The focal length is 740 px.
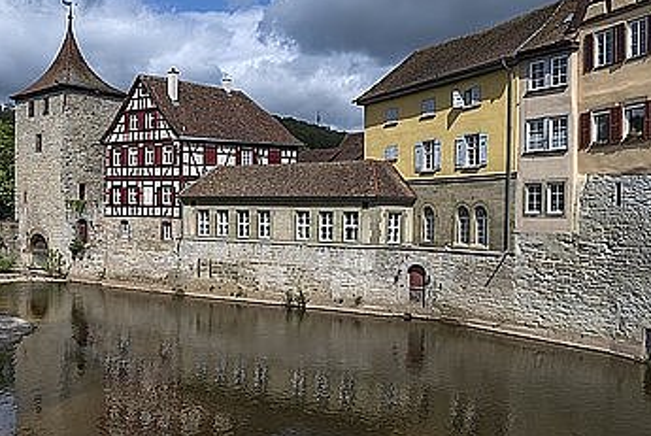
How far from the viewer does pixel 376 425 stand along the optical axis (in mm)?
15725

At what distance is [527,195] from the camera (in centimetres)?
2479

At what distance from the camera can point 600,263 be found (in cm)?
2203

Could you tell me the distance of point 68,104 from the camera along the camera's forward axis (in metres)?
39.9

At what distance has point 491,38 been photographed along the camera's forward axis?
2905 cm

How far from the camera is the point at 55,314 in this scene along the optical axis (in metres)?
29.4

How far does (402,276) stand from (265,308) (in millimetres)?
6103

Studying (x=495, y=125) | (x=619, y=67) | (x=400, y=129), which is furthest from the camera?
(x=400, y=129)

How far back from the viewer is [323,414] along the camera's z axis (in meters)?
16.4

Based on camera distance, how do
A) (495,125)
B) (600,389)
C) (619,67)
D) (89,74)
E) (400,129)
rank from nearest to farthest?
1. (600,389)
2. (619,67)
3. (495,125)
4. (400,129)
5. (89,74)

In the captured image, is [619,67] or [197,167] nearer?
[619,67]

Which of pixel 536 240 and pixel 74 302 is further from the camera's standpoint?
pixel 74 302

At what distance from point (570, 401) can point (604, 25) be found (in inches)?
445

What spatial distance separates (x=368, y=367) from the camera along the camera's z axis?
20678 mm

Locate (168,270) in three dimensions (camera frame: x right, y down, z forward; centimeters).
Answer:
(-752, 252, 3557)

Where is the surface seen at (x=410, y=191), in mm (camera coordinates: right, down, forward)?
(3471, -1098, 30586)

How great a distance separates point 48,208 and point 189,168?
9.71 m

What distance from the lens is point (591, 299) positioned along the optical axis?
2226 centimetres

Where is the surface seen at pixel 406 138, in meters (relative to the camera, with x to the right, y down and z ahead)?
(3.42, -3.37, 31.45)

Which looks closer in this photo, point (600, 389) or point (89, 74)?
point (600, 389)

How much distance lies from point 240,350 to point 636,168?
12.7 meters

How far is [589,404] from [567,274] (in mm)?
6598

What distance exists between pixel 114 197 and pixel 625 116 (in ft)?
87.5
